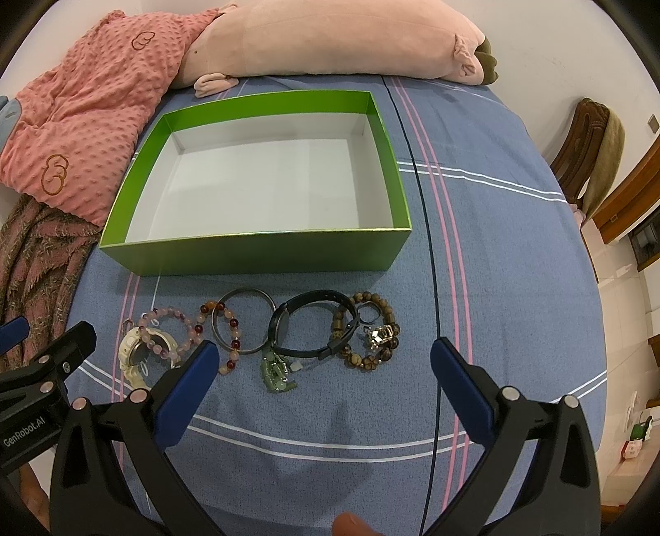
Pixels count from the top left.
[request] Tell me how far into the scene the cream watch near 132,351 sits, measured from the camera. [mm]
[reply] 169
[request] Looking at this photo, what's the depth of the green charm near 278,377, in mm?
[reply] 193
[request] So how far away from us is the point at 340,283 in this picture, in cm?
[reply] 23.7
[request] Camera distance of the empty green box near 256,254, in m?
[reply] 0.198
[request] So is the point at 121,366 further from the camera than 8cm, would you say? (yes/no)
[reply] Yes
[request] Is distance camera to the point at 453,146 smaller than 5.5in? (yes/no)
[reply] No
